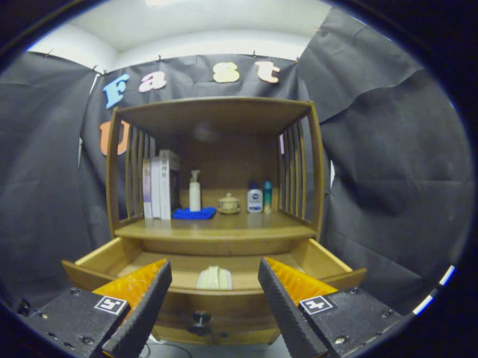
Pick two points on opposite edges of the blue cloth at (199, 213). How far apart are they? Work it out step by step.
Physical span ≈ 15.3 cm
Edge pixels: (173, 213), (215, 213)
Apparent span = 215 − 173 = 42 px
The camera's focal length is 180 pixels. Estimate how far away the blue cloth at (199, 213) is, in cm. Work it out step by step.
Depth = focal length × physical span ÷ apparent span = 180 × 15.3 ÷ 42 = 65.6 cm
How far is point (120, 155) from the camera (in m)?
1.010
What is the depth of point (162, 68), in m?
1.035
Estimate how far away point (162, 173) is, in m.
0.590
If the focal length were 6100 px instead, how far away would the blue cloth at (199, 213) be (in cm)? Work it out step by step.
Depth = focal length × physical span ÷ apparent span = 6100 × 15.3 ÷ 42 = 2222.1 cm
